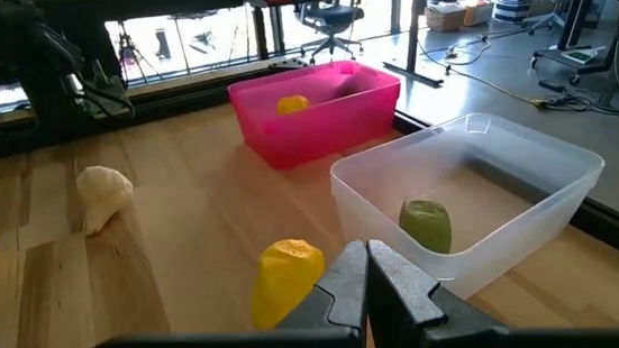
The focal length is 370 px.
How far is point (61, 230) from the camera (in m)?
0.331
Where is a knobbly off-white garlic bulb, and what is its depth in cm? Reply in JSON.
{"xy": [106, 188], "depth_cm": 33.1}
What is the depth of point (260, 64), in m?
0.715
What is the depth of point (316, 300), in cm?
6.8
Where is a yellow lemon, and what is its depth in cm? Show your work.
Position in the image: (290, 271)
Edge pixels: (251, 307), (312, 246)
Apparent size = √((312 - 251)² + (307 - 246)²) = 86 px
Real size ≈ 5.4 cm
Depth = focal length · real size / apparent size = 370 · 5.4 / 86 = 23.2 cm
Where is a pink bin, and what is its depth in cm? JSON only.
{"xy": [302, 134], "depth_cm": 38.9}
